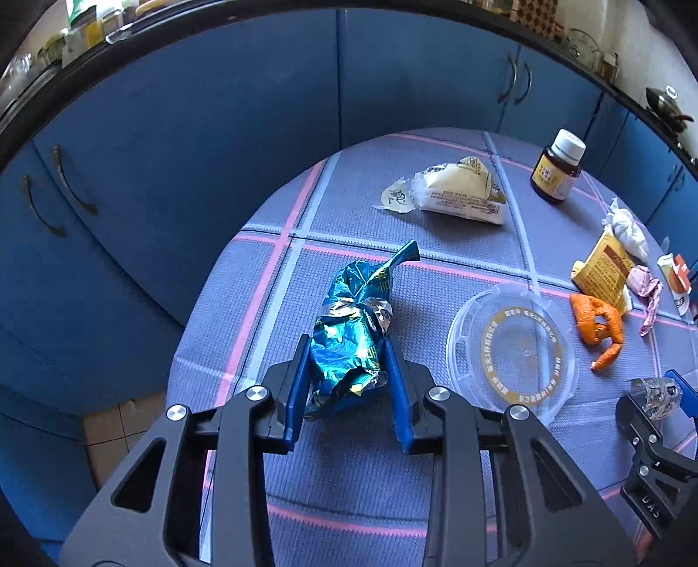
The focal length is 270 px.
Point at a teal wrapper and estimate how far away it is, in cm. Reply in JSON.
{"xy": [352, 322], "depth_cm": 10.8}
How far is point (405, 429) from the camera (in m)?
0.07
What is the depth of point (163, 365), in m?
0.53
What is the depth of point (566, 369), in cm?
11.8
